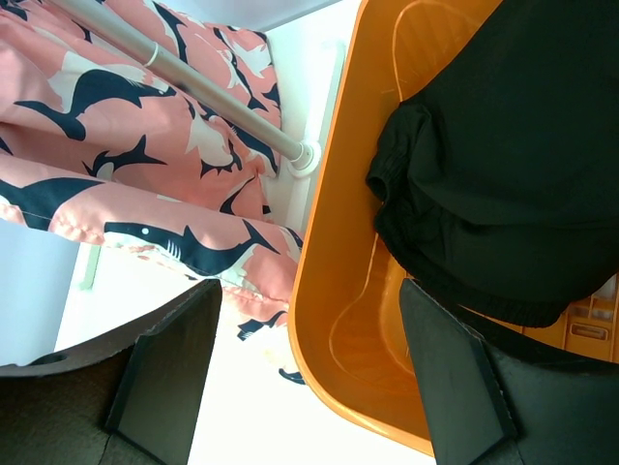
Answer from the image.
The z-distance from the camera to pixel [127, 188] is 25 cm.
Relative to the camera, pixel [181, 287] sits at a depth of 61 cm.
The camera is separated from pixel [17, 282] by 74 cm.
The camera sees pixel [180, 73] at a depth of 34 cm.
